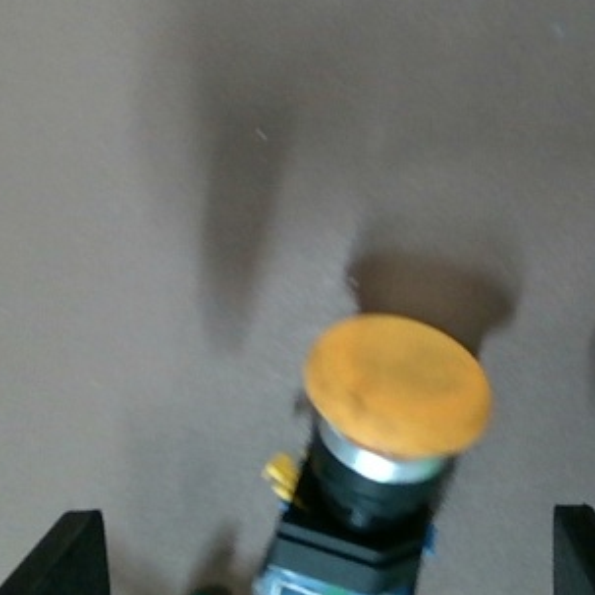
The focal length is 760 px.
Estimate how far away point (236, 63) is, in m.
0.157
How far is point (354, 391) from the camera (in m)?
0.151
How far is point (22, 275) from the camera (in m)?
0.188
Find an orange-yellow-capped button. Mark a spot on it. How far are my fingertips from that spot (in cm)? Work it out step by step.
Where the fingertips would meet: pixel (331, 521), depth: about 16.4 cm
Orange-yellow-capped button: pixel (387, 378), depth: about 15.3 cm
Forward = object depth - fingertip depth = 15.3 - 16.4 = -1.1 cm
Right of the fingertips: about 1.2 cm
Down from the fingertips: about -3.3 cm
Straight-line distance = sqrt(forward^2 + right^2 + down^2) = sqrt((-1.1)^2 + 1.2^2 + (-3.3)^2) = 3.7 cm
